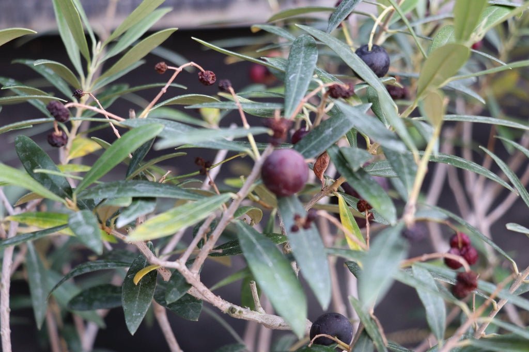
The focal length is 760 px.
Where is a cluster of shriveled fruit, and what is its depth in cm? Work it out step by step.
Pixel: (461, 251)
Edge pixels: (460, 267), (462, 233)
Size in pixels = √((462 − 460)² + (267 − 233)²) = 34 px
Physical size ≈ 1.1 cm
Depth = focal length × physical size ÷ size in pixels = 760 × 1.1 ÷ 34 = 24.6 cm
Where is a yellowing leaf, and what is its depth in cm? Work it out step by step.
Pixel: (349, 224)
Edge pixels: (337, 193), (359, 250)
Size in pixels = √((359 − 337)² + (250 − 193)²) = 61 px
Physical size ≈ 2.1 cm
Depth = focal length × physical size ÷ size in pixels = 760 × 2.1 ÷ 61 = 26.2 cm
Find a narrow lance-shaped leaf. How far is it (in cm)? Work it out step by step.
Pixel: (274, 276)
Edge pixels: (239, 220), (304, 332)
Size in pixels = √((304 − 239)² + (332 − 220)²) = 129 px
Physical size ≈ 3.7 cm
Depth = focal length × physical size ÷ size in pixels = 760 × 3.7 ÷ 129 = 21.8 cm
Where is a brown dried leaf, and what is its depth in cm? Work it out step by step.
Pixel: (321, 166)
Edge pixels: (322, 187), (324, 152)
Size in pixels = √((324 − 322)² + (187 − 152)²) = 35 px
Physical size ≈ 1.2 cm
Depth = focal length × physical size ÷ size in pixels = 760 × 1.2 ÷ 35 = 26.1 cm
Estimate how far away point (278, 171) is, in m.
0.216
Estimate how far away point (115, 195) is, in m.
0.233
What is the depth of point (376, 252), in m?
0.206
